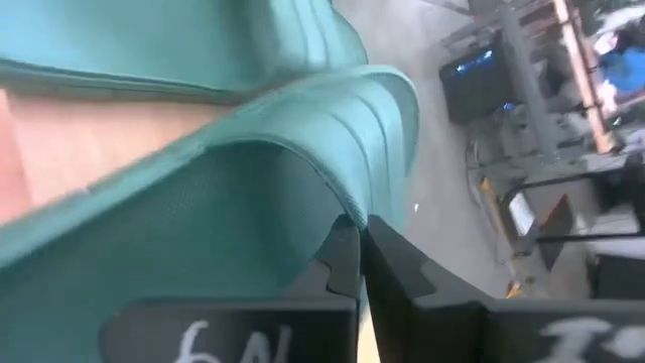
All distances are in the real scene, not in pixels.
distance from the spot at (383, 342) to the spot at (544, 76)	308 centimetres
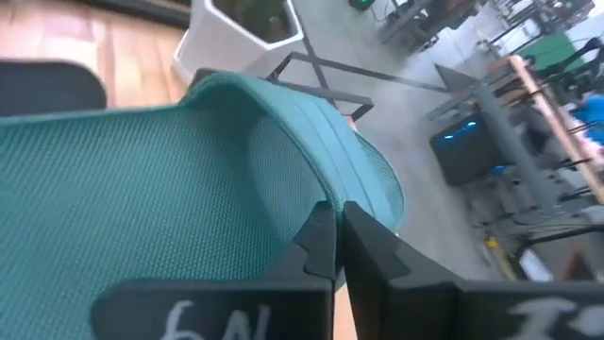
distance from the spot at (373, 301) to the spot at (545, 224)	318 centimetres
